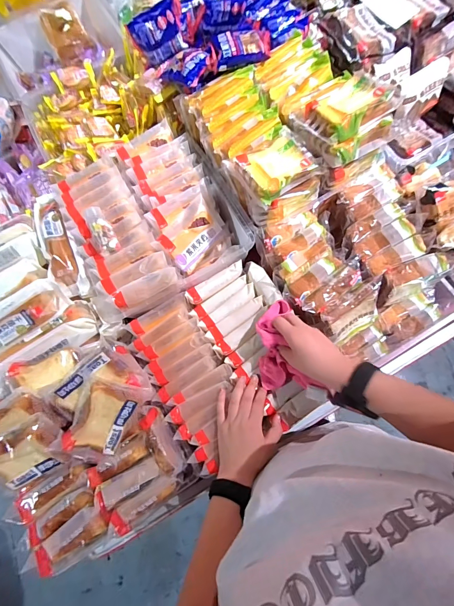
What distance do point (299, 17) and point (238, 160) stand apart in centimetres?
39.4

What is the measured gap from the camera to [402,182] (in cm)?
60.0

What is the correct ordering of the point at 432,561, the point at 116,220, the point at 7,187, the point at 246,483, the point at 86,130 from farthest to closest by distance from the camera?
1. the point at 7,187
2. the point at 86,130
3. the point at 116,220
4. the point at 246,483
5. the point at 432,561

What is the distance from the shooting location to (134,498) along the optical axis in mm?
516

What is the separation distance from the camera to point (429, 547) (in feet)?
0.653

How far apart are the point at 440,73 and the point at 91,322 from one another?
2.489 ft

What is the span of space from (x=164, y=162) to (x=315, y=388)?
492mm

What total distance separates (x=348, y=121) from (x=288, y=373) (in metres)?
0.409

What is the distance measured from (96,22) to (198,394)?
1.052 meters

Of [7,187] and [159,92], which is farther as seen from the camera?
[7,187]

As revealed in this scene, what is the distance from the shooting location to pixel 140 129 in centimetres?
68.0

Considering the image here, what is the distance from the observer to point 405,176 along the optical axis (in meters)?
0.581

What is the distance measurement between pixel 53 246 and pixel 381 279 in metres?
0.604

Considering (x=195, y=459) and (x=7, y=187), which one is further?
(x=7, y=187)

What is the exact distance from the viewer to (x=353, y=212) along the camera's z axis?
57.6cm

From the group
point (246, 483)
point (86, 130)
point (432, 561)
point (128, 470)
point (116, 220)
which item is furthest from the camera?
point (86, 130)

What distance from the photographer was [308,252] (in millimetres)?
589

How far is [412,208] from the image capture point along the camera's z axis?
571 mm

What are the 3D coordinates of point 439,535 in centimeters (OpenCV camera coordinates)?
(13.5, 14.7, 20.2)

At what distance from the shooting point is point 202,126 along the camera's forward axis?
58.4 centimetres

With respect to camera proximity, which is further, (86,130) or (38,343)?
(86,130)

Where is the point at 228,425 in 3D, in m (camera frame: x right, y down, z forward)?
(0.002, 0.198, 0.518)

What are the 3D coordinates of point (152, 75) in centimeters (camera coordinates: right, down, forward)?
(-15.1, -46.3, 64.9)
